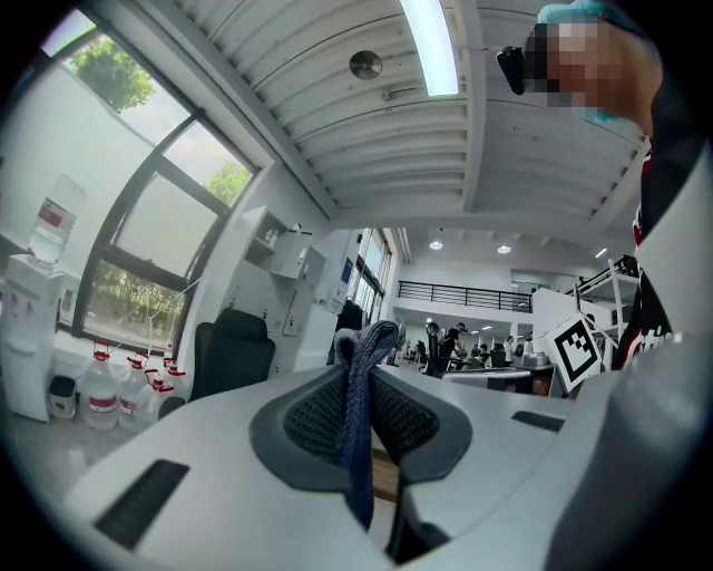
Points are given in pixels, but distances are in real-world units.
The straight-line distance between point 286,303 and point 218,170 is 161 centimetres.
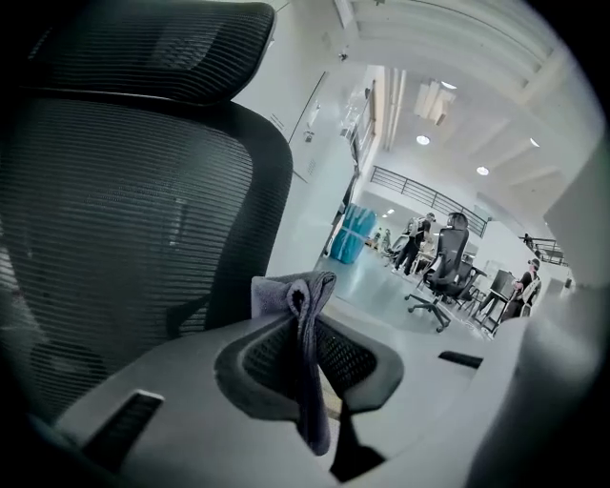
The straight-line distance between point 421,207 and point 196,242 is 786 centimetres.
